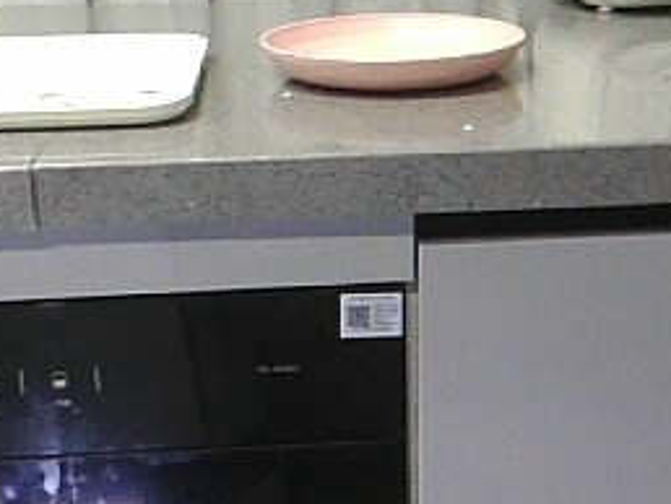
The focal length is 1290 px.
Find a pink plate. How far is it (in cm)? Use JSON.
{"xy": [435, 35], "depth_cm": 102.9}
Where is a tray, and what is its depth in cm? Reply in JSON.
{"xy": [76, 100], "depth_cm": 87.7}
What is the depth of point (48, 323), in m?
0.801
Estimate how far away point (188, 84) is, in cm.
89.2
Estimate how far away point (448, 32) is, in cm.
102.4
